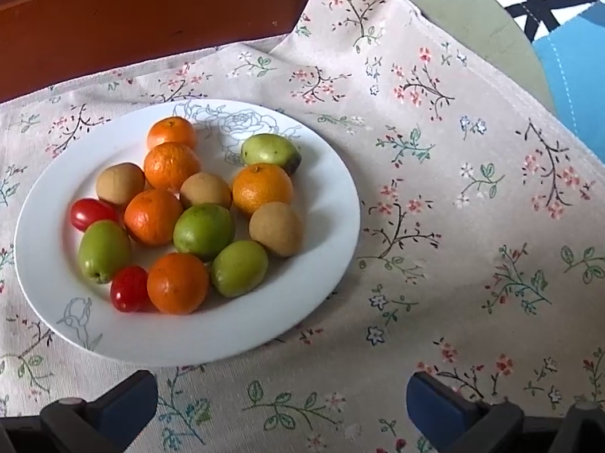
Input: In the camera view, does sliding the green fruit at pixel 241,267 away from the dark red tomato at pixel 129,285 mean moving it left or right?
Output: right
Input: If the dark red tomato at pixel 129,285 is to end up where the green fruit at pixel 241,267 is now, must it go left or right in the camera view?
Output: right
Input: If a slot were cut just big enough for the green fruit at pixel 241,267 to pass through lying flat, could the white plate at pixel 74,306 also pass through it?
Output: no
